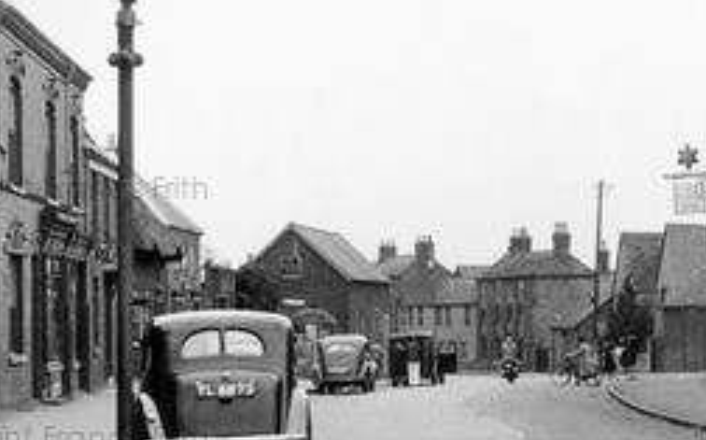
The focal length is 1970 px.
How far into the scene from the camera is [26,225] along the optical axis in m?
38.0

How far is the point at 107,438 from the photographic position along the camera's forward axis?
95.2 feet

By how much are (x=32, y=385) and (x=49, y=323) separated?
2.25m

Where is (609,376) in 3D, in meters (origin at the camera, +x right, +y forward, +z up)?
(8.90, 68.13, -5.46)

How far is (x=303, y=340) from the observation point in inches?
2386

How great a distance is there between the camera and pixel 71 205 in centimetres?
4478

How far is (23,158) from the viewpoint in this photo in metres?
38.2

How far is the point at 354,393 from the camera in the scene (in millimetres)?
56305

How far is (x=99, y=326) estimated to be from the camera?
50.6 metres

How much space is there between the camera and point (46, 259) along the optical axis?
40.9 meters

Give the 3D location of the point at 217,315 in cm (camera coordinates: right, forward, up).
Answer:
(-152, 2240, -107)

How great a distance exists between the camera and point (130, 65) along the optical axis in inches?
510

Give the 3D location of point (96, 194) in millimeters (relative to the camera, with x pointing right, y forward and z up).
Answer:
(-6524, 50930, 649)
